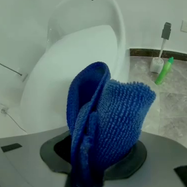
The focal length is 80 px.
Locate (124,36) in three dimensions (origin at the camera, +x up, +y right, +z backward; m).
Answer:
(0.174, 0.094, -0.185)

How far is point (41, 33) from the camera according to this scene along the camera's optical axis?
1.889 ft

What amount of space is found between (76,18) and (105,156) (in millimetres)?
478

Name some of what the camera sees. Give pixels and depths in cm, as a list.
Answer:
- toilet brush [158, 64]: 46.5 cm
- cloth [107, 121]: 5.4 cm

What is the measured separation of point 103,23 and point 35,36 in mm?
747

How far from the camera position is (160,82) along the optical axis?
1.532 ft

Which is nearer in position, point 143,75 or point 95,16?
point 95,16

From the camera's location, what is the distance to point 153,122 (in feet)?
1.35

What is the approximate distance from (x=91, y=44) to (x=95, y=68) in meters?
0.20

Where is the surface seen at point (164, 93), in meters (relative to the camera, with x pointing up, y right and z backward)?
(-0.014, 0.535, -0.449)

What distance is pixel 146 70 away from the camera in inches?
22.53

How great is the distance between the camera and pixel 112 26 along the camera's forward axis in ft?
0.71

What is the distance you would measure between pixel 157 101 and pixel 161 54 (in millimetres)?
497

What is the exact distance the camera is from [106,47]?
0.637 feet

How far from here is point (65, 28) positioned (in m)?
0.32

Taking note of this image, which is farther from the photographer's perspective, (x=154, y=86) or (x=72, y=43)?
(x=154, y=86)

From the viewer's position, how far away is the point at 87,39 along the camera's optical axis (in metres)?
0.24
